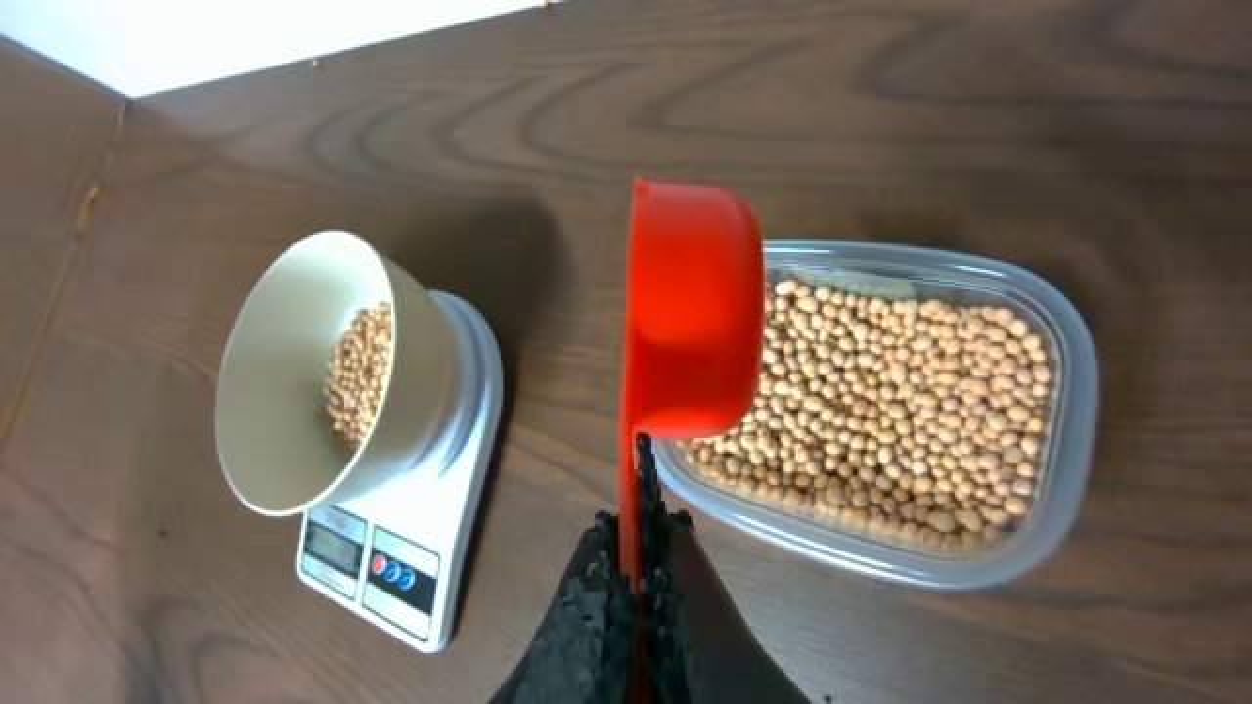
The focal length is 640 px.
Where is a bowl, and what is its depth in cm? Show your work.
Pixel: (294, 472)
Edges: (239, 499), (410, 278)
Span in the image = sqrt((410 - 239)^2 + (499 - 278)^2) = 279 px
Real span: about 16.4 cm
Depth = focal length * real span / span in the image = 640 * 16.4 / 279 = 37.6 cm
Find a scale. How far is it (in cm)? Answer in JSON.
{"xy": [384, 540], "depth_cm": 41.4}
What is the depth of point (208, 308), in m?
0.644
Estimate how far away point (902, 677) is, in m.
0.268
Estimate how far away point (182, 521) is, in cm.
57.8
